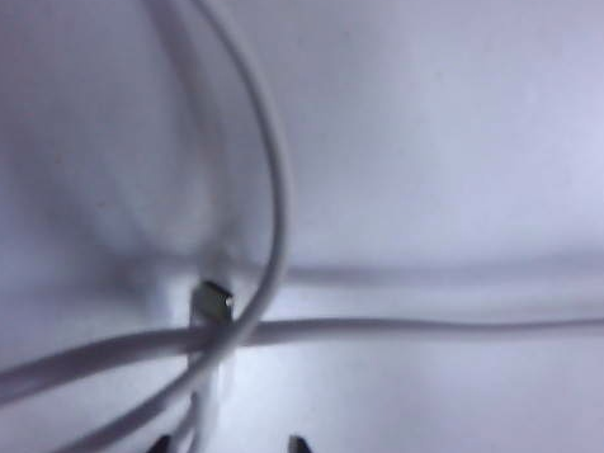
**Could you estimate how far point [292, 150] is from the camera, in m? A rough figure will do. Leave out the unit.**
0.11

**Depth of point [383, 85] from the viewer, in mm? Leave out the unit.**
106

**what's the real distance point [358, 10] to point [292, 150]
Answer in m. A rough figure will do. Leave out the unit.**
0.03

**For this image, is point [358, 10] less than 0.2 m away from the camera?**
yep

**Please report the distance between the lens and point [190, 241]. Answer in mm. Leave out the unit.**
110

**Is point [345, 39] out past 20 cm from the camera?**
nope

